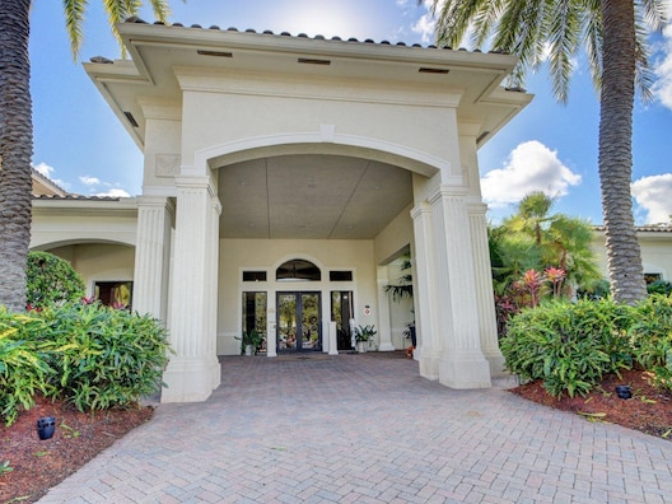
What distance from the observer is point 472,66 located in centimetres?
644

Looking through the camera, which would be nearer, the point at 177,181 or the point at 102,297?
the point at 177,181

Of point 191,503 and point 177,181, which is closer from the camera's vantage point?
point 191,503

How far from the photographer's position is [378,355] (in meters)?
12.7

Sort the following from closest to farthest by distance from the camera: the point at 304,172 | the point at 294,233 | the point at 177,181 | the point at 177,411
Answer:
the point at 177,411
the point at 177,181
the point at 304,172
the point at 294,233

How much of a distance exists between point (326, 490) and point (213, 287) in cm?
459

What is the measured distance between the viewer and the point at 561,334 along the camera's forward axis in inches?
199

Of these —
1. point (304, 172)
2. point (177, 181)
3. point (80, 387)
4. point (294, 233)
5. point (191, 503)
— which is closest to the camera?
point (191, 503)

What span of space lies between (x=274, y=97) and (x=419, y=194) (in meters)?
3.52

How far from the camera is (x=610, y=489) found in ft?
8.56

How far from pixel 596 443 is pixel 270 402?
4.05m

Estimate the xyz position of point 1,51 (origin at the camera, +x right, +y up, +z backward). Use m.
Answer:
(-4.71, 2.82, -5.07)

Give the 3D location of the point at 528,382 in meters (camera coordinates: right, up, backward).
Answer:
(3.09, -2.09, -5.96)

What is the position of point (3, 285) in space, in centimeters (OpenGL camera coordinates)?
(-429, -43, -463)

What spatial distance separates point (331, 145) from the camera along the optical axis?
664cm

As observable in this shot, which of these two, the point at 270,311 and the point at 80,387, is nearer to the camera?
the point at 80,387

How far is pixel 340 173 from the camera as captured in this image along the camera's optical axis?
869 cm

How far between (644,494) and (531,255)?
283 inches

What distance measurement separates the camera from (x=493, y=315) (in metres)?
7.39

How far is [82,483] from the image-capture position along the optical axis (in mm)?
2780

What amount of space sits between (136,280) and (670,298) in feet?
25.6

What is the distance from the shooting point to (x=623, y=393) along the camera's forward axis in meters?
4.51

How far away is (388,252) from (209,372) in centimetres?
840
